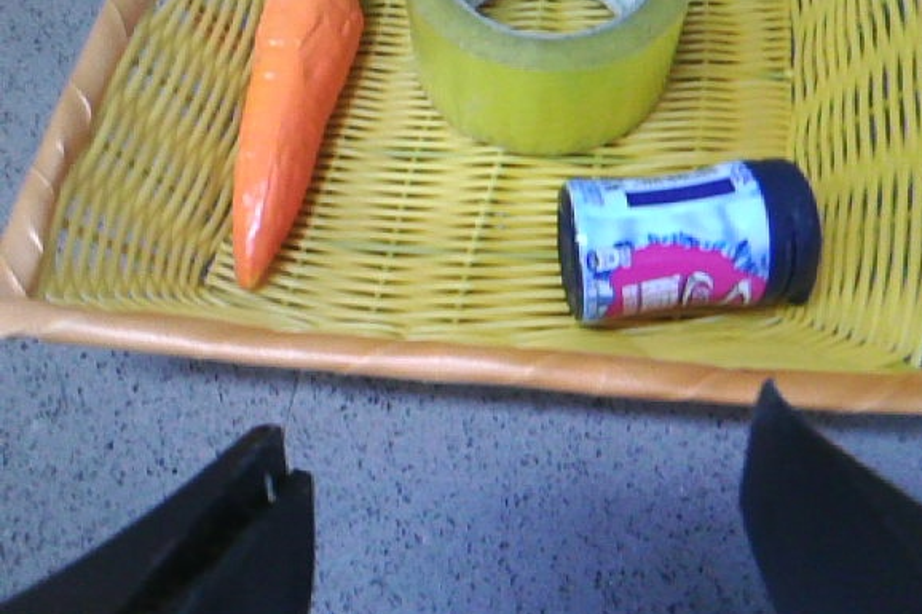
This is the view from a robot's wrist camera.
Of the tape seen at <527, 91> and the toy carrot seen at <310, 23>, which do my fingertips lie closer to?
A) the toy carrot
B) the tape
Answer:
B) the tape
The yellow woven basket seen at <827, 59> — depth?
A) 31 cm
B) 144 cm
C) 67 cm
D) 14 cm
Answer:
A) 31 cm
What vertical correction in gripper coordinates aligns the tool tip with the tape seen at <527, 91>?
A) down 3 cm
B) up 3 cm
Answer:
B) up 3 cm
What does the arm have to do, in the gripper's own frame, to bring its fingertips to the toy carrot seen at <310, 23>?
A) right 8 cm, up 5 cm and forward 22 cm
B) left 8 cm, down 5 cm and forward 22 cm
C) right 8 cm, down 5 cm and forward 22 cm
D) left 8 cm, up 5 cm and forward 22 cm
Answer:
D) left 8 cm, up 5 cm and forward 22 cm
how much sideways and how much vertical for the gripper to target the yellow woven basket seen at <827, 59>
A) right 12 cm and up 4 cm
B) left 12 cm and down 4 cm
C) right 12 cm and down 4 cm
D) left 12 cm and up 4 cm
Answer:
A) right 12 cm and up 4 cm
